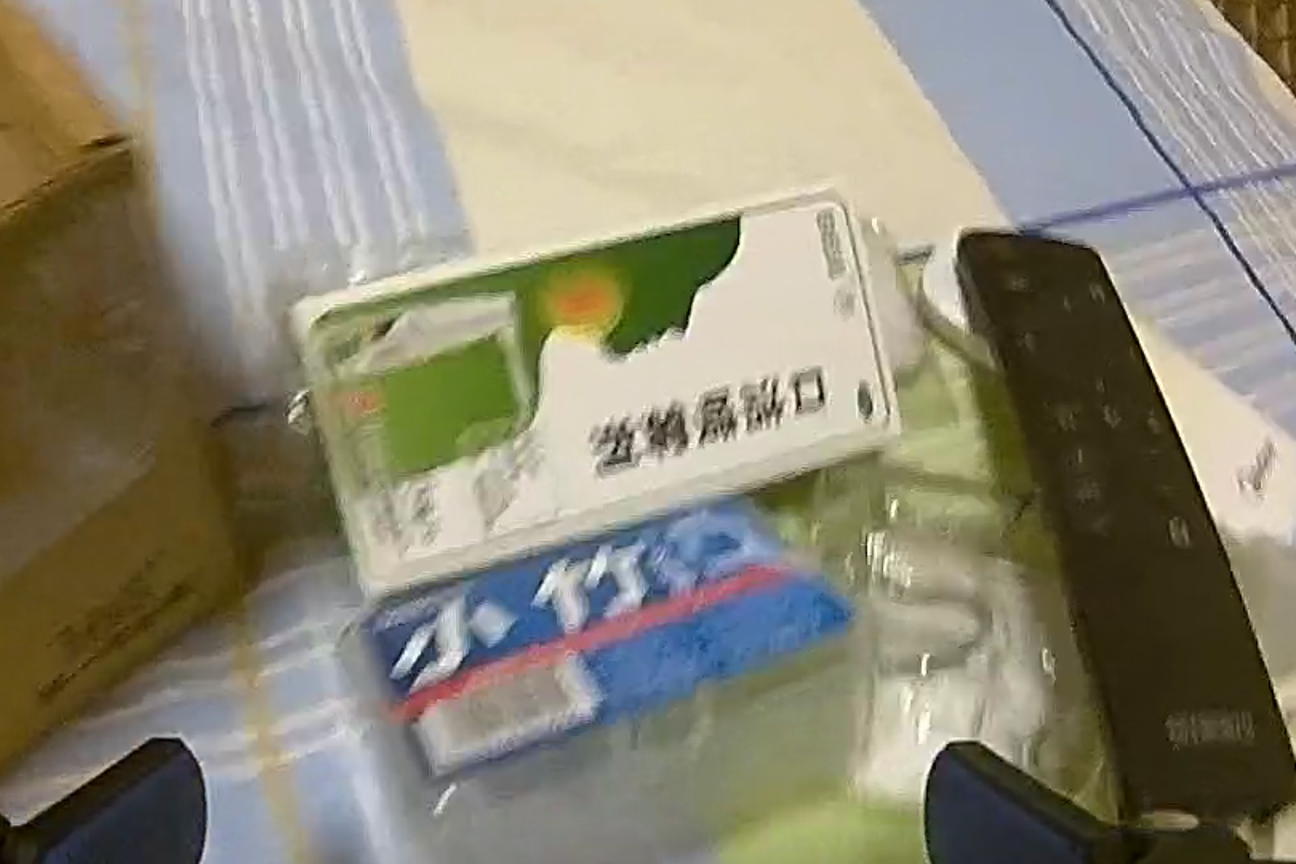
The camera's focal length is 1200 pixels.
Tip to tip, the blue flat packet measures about 7.5 cm.
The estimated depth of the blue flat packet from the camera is 19.4 cm.
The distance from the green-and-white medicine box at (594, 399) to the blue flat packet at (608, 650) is 5.1 cm.
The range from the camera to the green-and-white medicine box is 22.2 cm.
